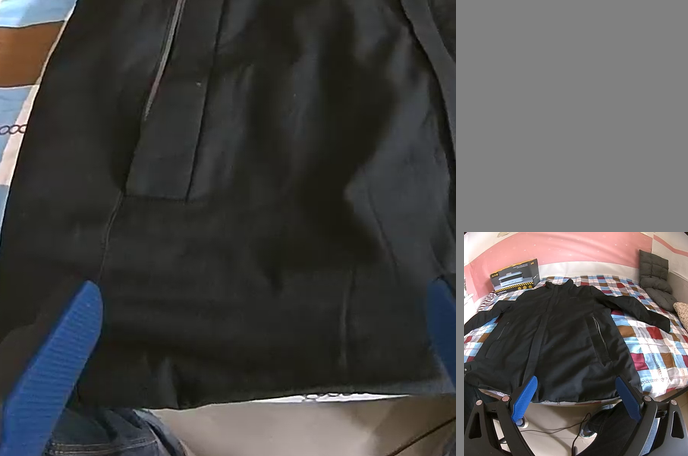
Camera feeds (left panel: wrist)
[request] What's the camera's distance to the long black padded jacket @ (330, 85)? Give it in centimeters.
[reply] 25.3 cm.
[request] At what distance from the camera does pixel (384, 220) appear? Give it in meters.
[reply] 0.217 m.
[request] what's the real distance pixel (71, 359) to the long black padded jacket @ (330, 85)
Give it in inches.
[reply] 8.3 in.
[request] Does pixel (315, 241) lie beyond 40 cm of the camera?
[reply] No.
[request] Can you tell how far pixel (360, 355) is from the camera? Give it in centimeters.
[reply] 19.0 cm.
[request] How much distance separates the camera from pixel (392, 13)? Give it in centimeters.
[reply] 28.3 cm.
